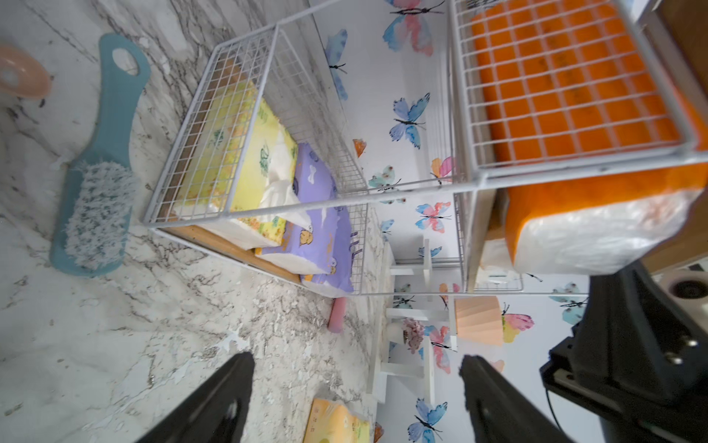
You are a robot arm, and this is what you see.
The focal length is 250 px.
If this photo were rotated 180 degrees, which side would the teal brush at (x=100, y=172) be on, left or right? Right
Which direction, left or right, do you sweep the teal brush at (x=100, y=172) to get it farther from the gripper, as the camera sees it? Left
Suppose a check flags an error unless the purple pack at (x=318, y=229) sits left of the gripper from the camera's view. Would the check pass? Yes
